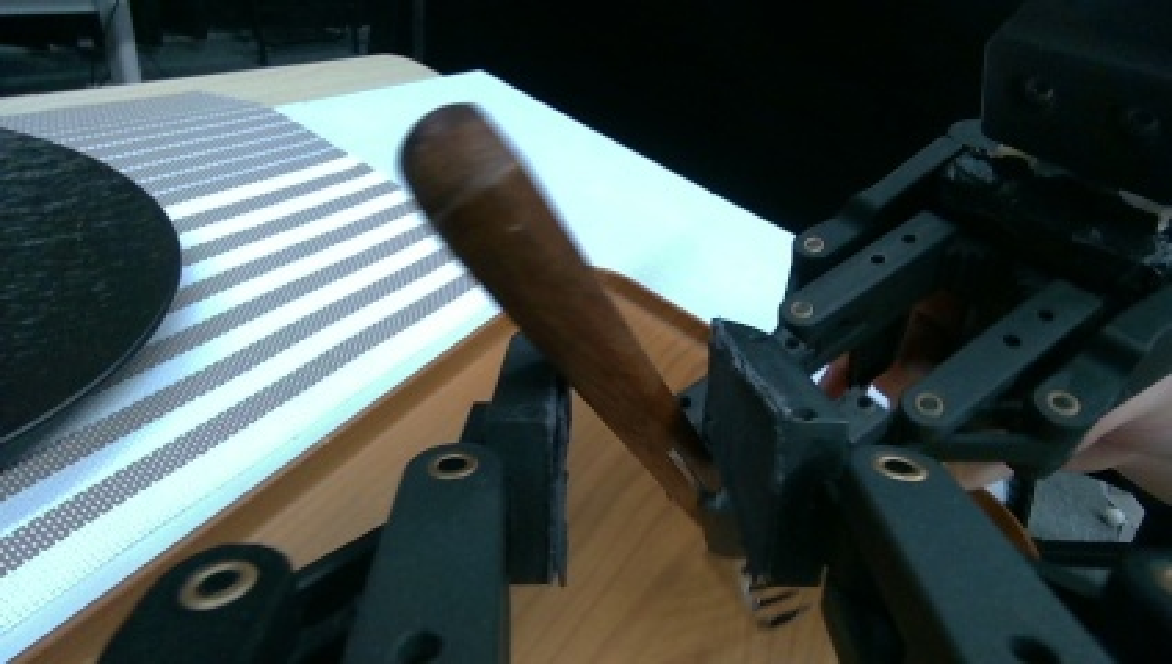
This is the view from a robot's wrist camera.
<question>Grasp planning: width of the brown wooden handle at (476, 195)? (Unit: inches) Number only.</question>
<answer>0.4</answer>
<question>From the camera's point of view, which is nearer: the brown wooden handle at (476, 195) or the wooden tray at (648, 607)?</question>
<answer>brown wooden handle</answer>
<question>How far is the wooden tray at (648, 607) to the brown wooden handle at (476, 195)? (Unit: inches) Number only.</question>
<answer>7.4</answer>
